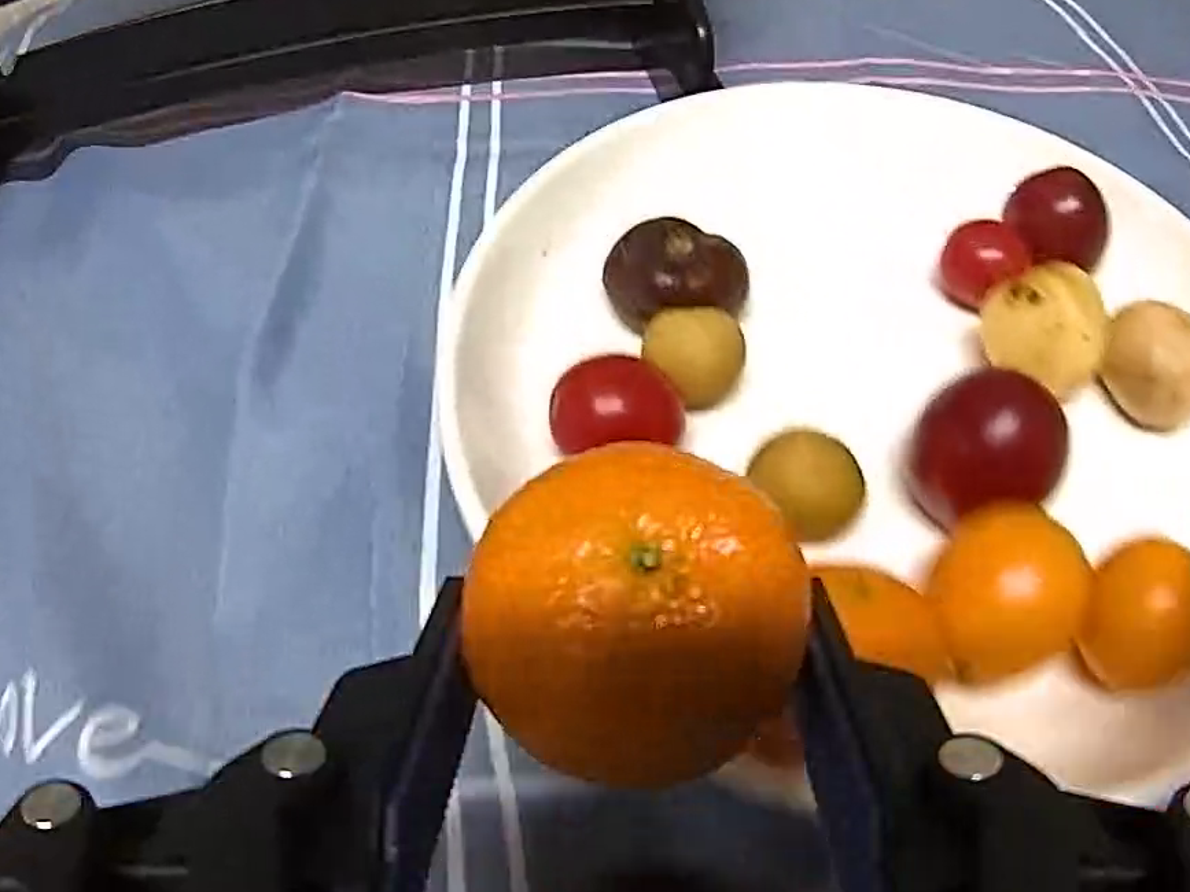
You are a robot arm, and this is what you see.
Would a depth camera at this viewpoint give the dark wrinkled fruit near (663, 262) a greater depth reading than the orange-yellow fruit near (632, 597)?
Yes.
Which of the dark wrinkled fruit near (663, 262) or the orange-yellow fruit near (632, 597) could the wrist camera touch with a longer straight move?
The dark wrinkled fruit.
